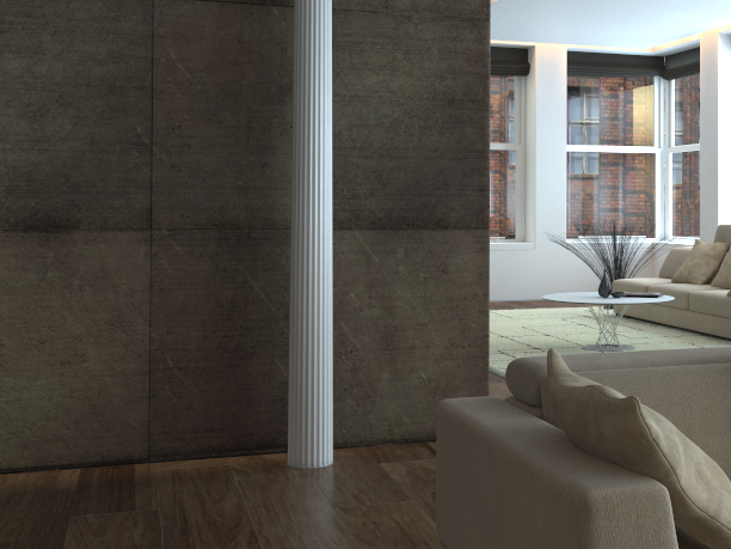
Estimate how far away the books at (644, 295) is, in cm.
828.2
